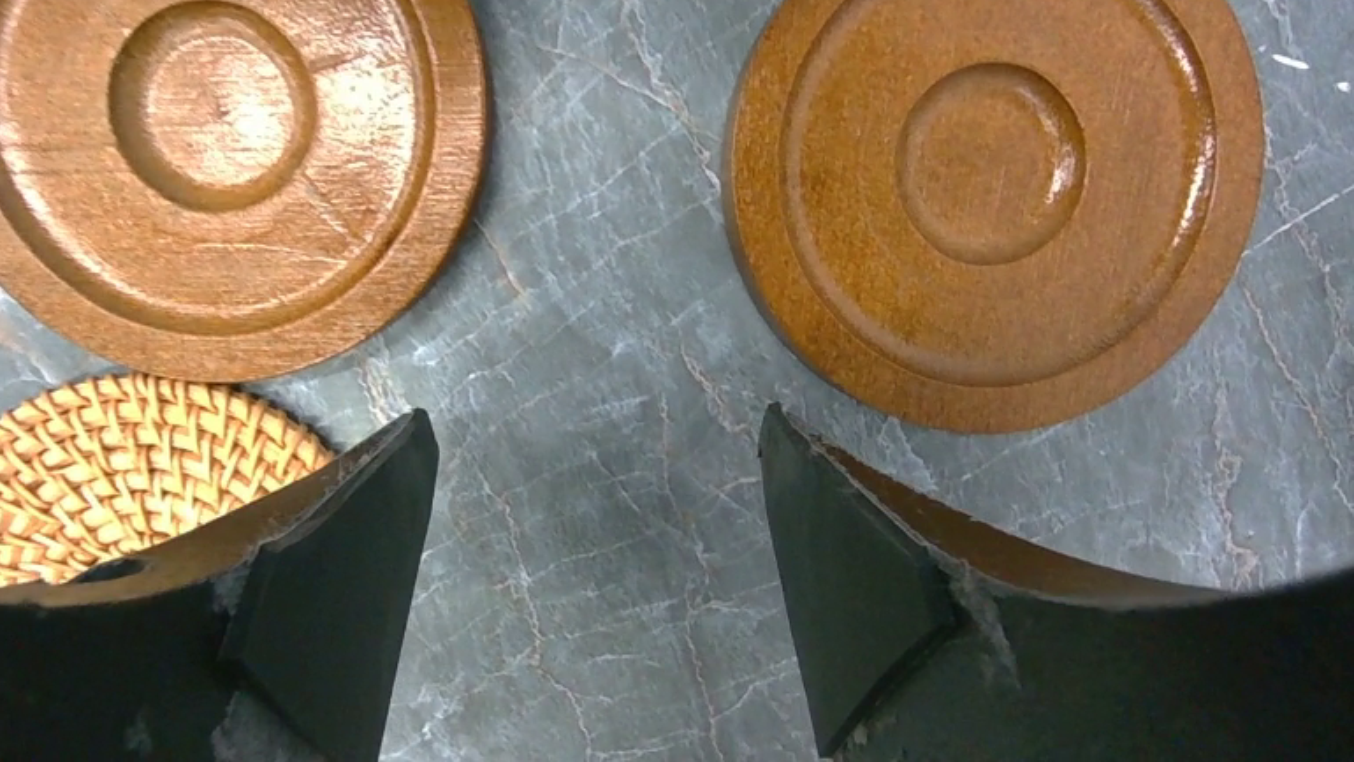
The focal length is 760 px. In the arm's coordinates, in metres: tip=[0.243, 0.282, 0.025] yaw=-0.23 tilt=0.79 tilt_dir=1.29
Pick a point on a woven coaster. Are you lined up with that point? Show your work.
Woven coaster: at (123, 458)
Going straight down, the gripper lands at: (593, 411)
Gap right in the image ≈ -0.100 m
Gap up in the image ≈ -0.009 m
Image right, in the arm's axes = (cos(yaw), sin(yaw)) = (cos(-0.23), sin(-0.23)) = (0.974, -0.228)
Image up, in the arm's axes = (-sin(yaw), cos(yaw)) = (0.228, 0.974)
Move = gap right * image right + gap up * image up = -0.100 * (0.974, -0.228) + (-0.009) * (0.228, 0.974) = (-0.099, 0.014) m
Goal = tip + move = (0.243, 0.282) + (-0.099, 0.014) = (0.144, 0.296) m
Length of the move = sqrt((-0.099)^2 + 0.014^2) = 0.100 m
Lined up (within 0.02 m)? 0.100 >= 0.02, so no
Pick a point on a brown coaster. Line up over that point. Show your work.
Brown coaster: at (994, 132)
Going straight down, the gripper lands at: (593, 411)
Gap right in the image ≈ 0.084 m
Gap up in the image ≈ 0.059 m
Image right, in the arm's axes = (cos(yaw), sin(yaw)) = (cos(-0.23), sin(-0.23)) = (0.974, -0.228)
Image up, in the arm's axes = (-sin(yaw), cos(yaw)) = (0.228, 0.974)
Move = gap right * image right + gap up * image up = 0.084 * (0.974, -0.228) + 0.059 * (0.228, 0.974) = (0.095, 0.038) m
Goal = tip + move = (0.243, 0.282) + (0.095, 0.038) = (0.338, 0.320) m
Length of the move = sqrt(0.095^2 + 0.038^2) = 0.102 m
Lined up already (within 0.02 m)? 0.102 >= 0.02, so no
